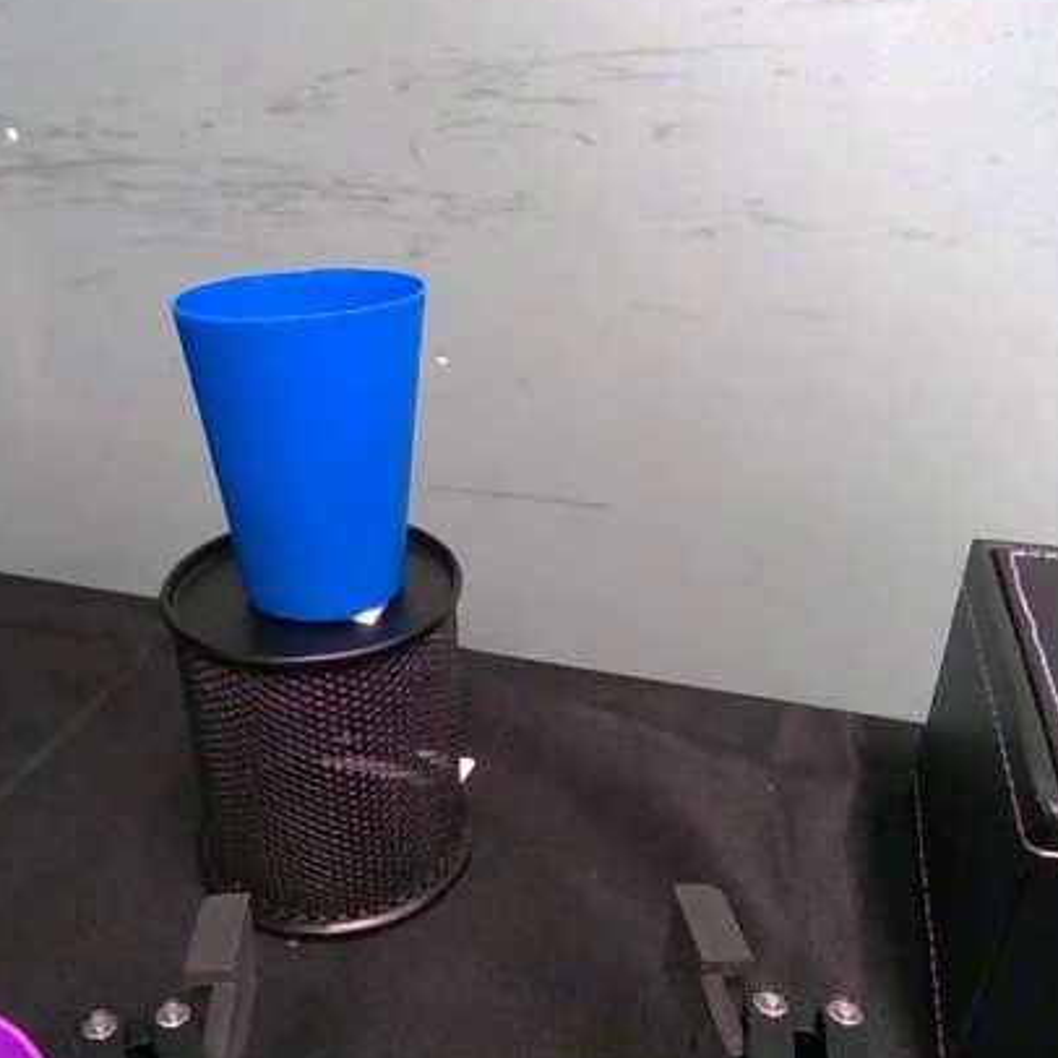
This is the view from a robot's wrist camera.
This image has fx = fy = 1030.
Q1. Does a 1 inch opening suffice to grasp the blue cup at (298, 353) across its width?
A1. no

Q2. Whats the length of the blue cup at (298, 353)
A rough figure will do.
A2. about 4 inches

